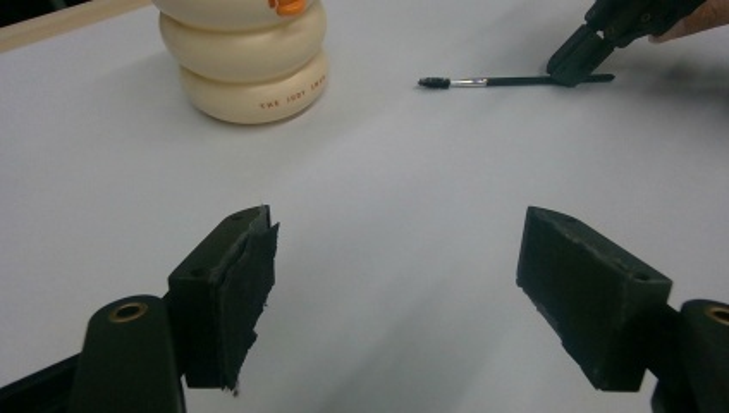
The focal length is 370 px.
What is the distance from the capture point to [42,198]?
21.6cm

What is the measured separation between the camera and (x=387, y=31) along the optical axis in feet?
1.138

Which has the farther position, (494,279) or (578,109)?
(578,109)

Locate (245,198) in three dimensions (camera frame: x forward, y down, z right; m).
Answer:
(0.222, -0.005, -0.071)

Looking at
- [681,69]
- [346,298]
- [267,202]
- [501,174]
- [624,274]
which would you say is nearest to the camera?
[624,274]

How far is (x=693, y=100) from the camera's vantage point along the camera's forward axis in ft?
0.989

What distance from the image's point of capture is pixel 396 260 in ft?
0.663

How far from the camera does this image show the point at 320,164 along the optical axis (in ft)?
0.793

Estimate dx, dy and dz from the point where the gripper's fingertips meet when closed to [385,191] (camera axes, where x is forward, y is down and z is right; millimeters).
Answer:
(117, -17, 3)

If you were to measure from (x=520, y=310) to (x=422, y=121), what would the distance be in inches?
5.77

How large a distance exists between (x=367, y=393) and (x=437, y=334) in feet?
0.141

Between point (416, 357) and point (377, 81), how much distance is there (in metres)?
0.211

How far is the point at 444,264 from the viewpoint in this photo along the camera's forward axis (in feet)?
0.664

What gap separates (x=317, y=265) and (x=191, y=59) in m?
0.140

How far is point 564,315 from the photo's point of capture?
8.3cm

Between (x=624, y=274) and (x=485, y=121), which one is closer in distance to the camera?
(x=624, y=274)

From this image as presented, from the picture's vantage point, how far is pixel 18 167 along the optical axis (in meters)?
0.229

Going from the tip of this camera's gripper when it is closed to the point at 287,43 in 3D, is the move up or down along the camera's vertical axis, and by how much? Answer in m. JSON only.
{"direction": "up", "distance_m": 0.103}

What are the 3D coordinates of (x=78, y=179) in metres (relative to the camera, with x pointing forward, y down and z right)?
(0.225, -0.016, -0.174)

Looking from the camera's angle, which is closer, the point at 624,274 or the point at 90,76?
the point at 624,274

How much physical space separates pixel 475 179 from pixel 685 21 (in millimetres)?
183

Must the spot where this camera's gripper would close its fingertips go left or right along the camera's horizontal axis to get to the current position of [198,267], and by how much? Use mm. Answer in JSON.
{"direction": "left", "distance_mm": 41}

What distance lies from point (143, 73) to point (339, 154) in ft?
0.577

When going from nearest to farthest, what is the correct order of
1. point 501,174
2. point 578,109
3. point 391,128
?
point 501,174
point 391,128
point 578,109

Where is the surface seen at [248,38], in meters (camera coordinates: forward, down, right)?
(0.206, -0.093, -0.065)

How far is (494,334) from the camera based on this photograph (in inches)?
7.10

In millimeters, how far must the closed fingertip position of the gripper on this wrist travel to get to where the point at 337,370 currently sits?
88
